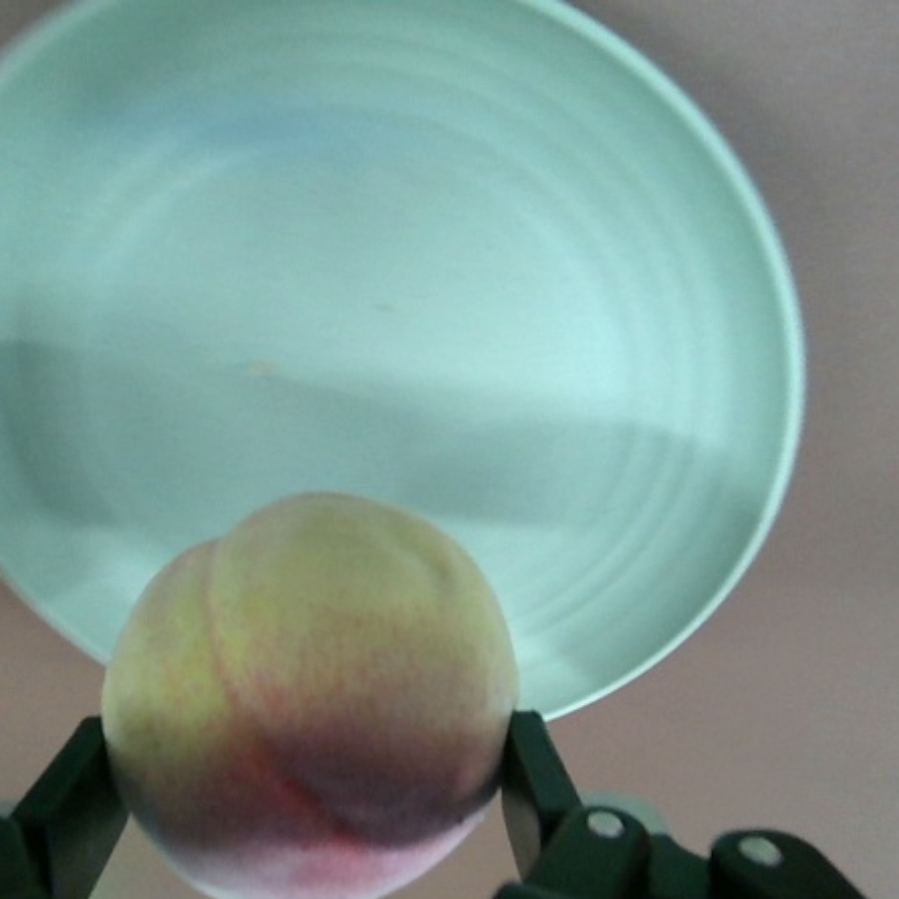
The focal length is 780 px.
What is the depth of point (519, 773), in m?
0.139
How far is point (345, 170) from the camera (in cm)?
18.2
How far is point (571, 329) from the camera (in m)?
0.195
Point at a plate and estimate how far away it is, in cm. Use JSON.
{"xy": [428, 257], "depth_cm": 19.0}
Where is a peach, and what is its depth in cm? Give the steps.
Location: (311, 686)
Edges: (125, 800), (500, 613)
Size in the image = √((500 − 125)² + (800 − 613)²) = 419 px
True size ≈ 7.4 cm
Distance = focal length × true size / size in the image = 780 × 7.4 / 419 = 13.8 cm
